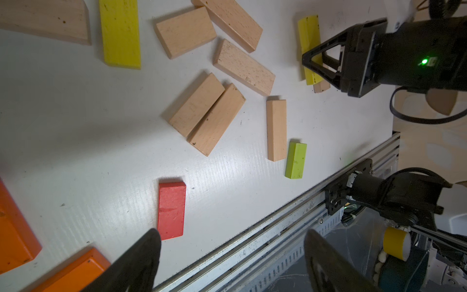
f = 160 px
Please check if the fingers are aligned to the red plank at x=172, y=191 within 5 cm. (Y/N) N
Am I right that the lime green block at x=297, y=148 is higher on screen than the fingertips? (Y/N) Y
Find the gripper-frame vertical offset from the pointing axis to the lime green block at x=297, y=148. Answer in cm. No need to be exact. Down: 4 cm
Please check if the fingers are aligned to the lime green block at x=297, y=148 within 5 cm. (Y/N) N
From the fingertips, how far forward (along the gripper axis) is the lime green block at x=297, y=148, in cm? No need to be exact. Around 18 cm
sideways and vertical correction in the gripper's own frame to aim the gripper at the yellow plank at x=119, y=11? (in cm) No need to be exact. Left: 10 cm, up: 12 cm
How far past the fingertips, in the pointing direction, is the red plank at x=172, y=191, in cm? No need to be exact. Around 8 cm
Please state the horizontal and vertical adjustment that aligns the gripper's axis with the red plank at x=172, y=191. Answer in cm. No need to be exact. Left: 7 cm, down: 4 cm
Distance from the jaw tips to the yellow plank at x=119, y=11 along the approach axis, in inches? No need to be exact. Around 4 in
